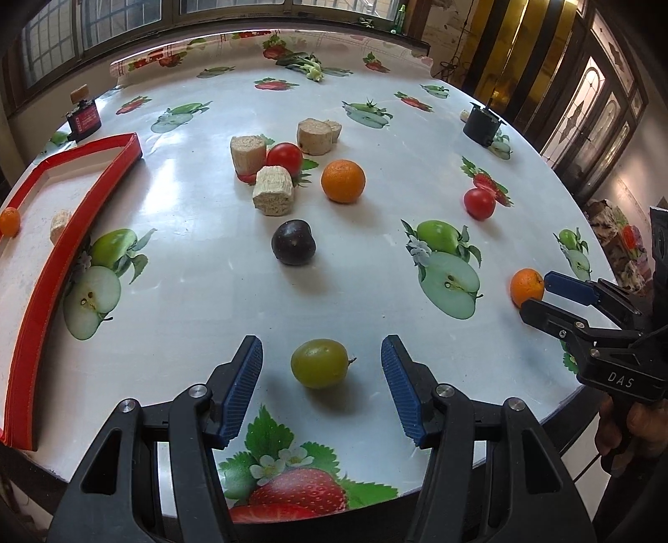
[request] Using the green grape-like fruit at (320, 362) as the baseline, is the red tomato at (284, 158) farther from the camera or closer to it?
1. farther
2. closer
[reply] 1. farther
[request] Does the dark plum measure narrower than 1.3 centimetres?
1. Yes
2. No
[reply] 2. No
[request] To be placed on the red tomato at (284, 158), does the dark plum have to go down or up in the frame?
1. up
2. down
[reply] 1. up
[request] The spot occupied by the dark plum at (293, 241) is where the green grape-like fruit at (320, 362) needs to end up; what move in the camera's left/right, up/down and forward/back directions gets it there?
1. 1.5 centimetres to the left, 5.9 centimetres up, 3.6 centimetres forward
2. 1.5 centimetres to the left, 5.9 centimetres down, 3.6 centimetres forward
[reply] 1. 1.5 centimetres to the left, 5.9 centimetres up, 3.6 centimetres forward
